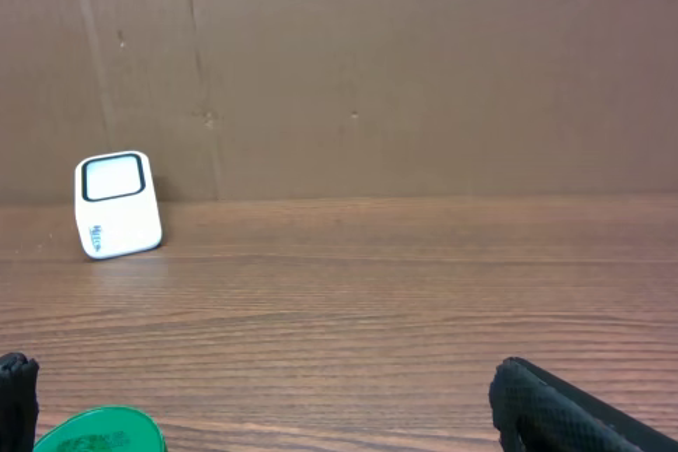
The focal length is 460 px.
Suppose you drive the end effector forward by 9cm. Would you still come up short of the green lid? No
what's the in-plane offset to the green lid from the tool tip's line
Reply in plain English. About 8cm to the left and 11cm down.
